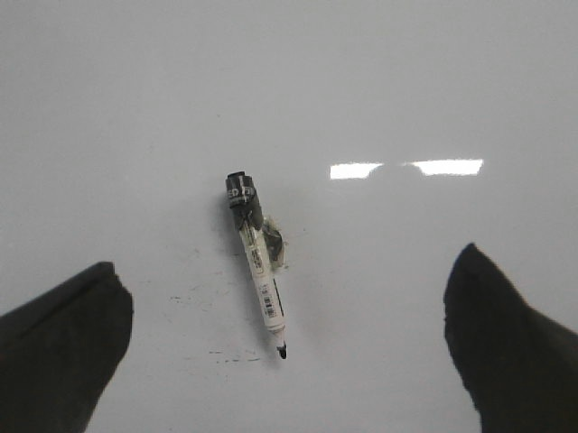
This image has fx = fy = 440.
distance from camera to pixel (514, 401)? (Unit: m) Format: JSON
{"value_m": 0.081}
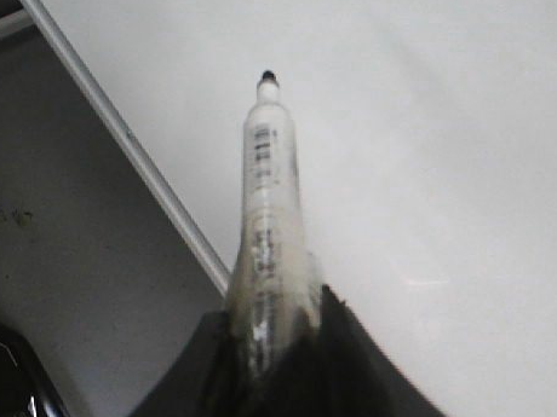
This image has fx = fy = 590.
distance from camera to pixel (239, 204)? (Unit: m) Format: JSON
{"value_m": 0.397}
